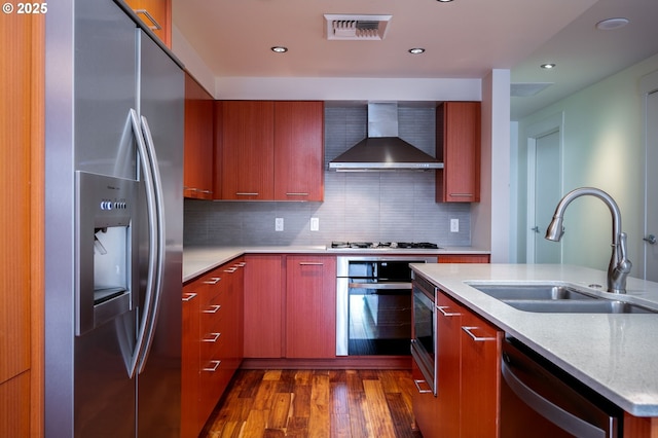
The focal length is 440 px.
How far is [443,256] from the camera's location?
3377 millimetres

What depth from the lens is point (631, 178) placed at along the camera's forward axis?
391cm

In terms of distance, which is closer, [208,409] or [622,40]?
[208,409]

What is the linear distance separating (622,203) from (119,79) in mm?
4336

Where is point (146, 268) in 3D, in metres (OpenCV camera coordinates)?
(-0.55, 0.15, 1.31)

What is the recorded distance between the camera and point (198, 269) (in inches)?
82.0

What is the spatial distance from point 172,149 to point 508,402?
1372mm

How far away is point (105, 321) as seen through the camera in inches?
43.4

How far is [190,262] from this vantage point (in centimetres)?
243

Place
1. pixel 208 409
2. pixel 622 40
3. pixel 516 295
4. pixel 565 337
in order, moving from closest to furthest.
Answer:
pixel 565 337 < pixel 516 295 < pixel 208 409 < pixel 622 40

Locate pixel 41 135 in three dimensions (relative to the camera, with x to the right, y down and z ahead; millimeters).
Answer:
(-649, -189, 985)

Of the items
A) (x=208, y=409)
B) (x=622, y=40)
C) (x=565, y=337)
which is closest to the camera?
(x=565, y=337)

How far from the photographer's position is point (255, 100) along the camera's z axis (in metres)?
3.68

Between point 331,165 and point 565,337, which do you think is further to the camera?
point 331,165

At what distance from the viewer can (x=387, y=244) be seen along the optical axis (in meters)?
3.76

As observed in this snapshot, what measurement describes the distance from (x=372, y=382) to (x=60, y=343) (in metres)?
2.52

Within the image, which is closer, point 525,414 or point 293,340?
point 525,414

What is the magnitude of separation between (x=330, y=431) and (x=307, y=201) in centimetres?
189

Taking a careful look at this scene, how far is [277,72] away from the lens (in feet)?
11.8

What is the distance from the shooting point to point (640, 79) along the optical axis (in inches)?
146

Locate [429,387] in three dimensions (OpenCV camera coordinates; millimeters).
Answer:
(474, 795, 2064)

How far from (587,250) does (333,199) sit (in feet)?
8.97

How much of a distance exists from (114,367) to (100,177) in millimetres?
510
